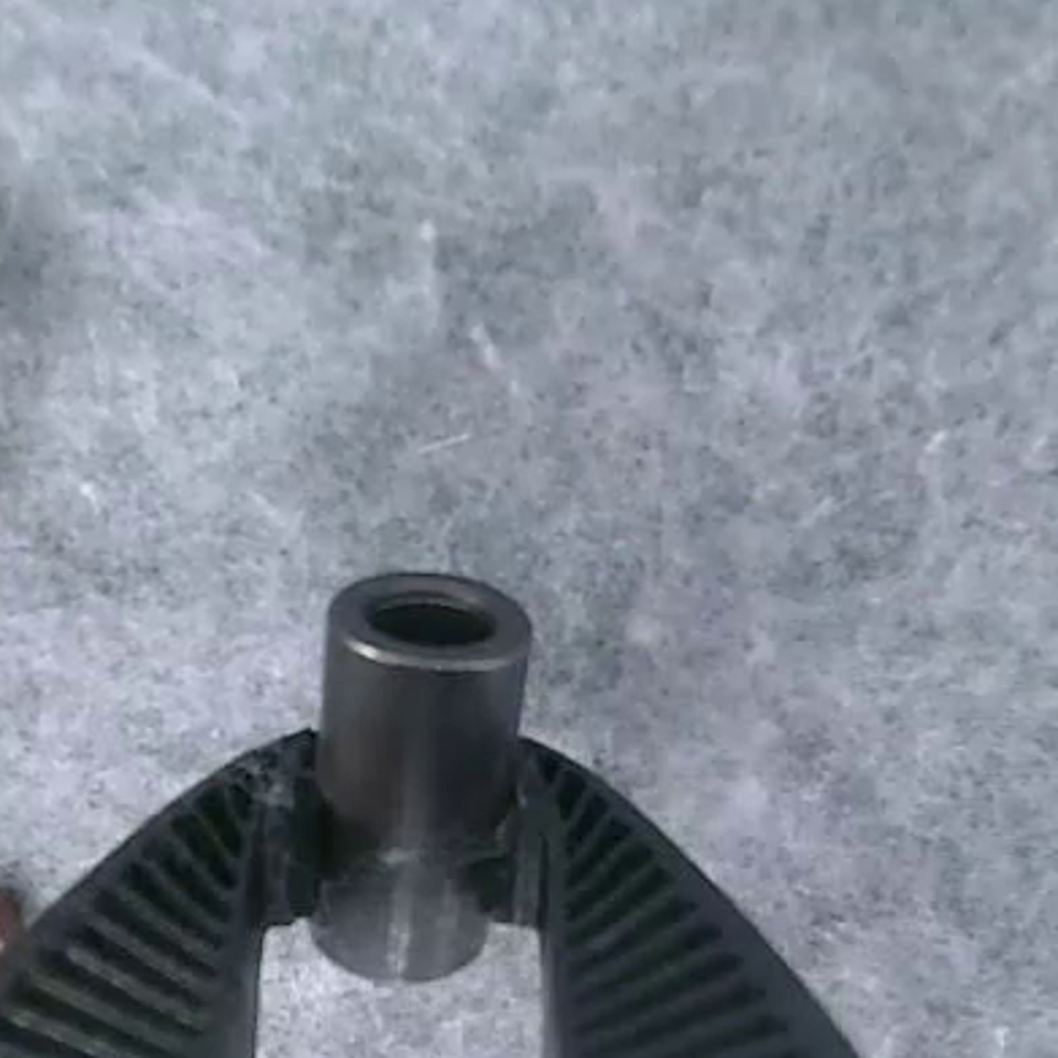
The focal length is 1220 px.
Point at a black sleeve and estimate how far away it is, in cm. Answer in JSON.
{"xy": [423, 742], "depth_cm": 10.6}
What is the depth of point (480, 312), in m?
0.132
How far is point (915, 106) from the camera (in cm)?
12.5
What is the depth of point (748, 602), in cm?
13.8
